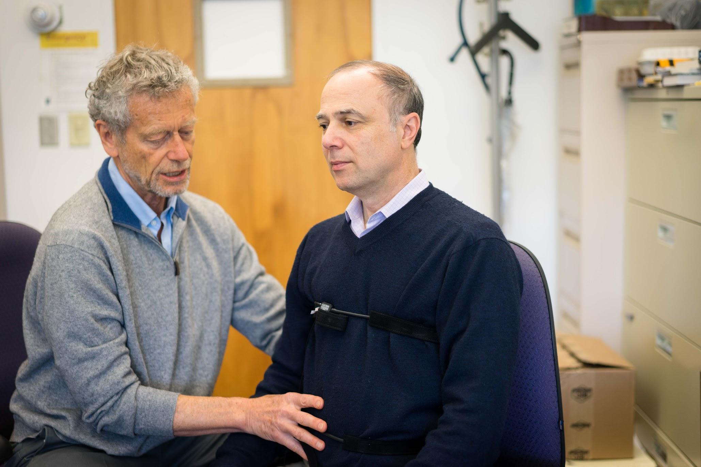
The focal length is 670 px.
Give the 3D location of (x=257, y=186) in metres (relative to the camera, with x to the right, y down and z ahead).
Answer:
(-0.41, -0.21, 2.95)

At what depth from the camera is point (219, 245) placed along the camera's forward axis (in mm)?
1728

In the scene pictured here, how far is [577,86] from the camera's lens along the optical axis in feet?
8.30

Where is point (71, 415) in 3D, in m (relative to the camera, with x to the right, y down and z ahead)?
(-0.62, 0.40, 1.47)

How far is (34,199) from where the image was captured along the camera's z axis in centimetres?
296

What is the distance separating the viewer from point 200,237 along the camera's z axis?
1696mm

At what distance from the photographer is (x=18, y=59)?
2.89m

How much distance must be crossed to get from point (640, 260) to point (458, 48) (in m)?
1.11

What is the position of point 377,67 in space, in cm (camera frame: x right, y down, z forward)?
(5, -34, 135)

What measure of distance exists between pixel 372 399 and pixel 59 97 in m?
2.29

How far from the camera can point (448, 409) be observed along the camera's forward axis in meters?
1.18

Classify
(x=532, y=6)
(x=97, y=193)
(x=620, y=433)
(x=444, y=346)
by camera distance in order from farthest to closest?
(x=532, y=6), (x=620, y=433), (x=97, y=193), (x=444, y=346)

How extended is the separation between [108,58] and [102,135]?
1.36m

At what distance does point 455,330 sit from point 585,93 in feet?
5.23

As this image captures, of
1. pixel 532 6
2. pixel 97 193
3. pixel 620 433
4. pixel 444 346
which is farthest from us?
pixel 532 6

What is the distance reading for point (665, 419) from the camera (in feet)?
7.03

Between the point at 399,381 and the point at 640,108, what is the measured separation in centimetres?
159

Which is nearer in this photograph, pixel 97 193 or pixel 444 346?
pixel 444 346

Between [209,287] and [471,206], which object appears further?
[471,206]

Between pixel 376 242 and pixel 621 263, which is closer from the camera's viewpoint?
pixel 376 242

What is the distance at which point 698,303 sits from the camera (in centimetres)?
191

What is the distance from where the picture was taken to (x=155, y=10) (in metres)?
2.84

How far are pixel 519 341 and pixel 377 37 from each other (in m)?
1.87
